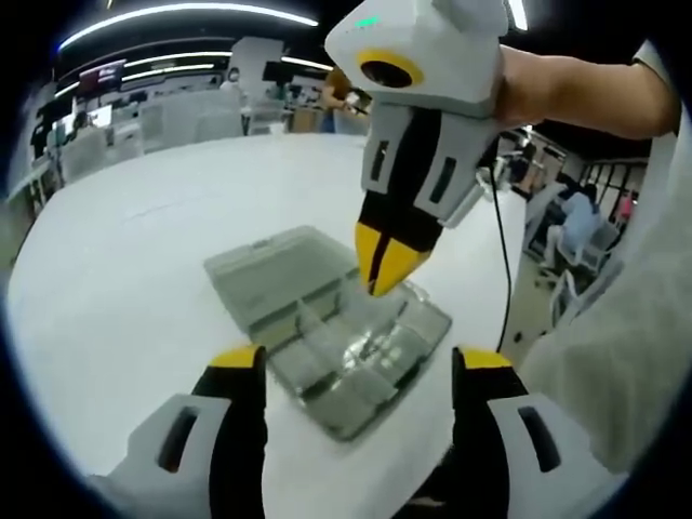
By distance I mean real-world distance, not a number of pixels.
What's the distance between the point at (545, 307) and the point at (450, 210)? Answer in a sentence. The distance of the point at (545, 307) from the point at (450, 210) is about 2346 millimetres.
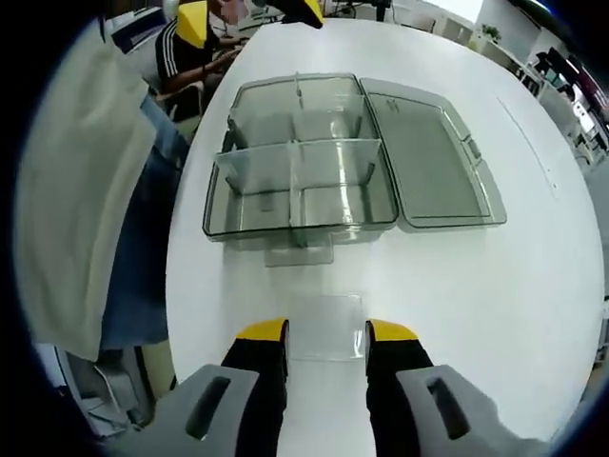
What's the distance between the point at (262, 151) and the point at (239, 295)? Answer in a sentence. The distance of the point at (262, 151) from the point at (239, 295) is about 104 millimetres.
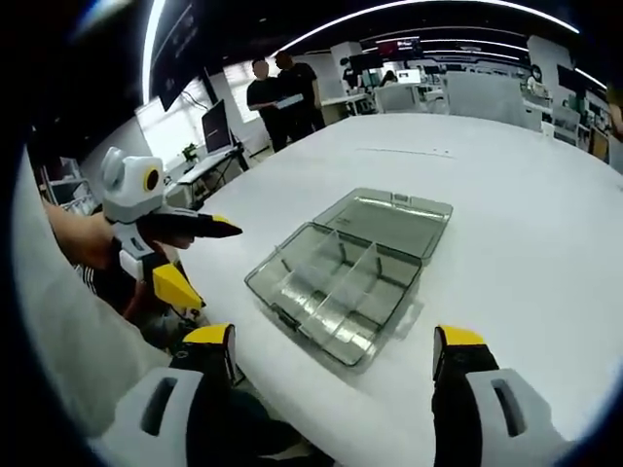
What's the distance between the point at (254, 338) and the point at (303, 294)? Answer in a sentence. The distance of the point at (254, 338) from the point at (303, 294) is about 81 millimetres.
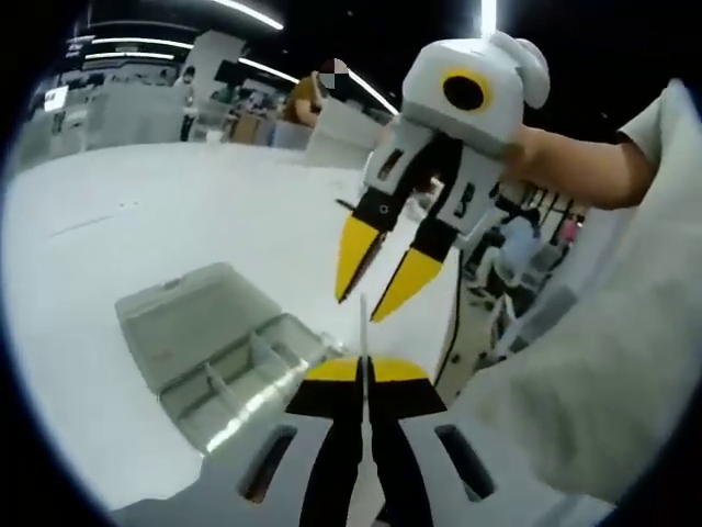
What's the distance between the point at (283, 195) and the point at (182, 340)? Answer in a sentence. The distance of the point at (283, 195) from the point at (182, 340) is about 520 millimetres.
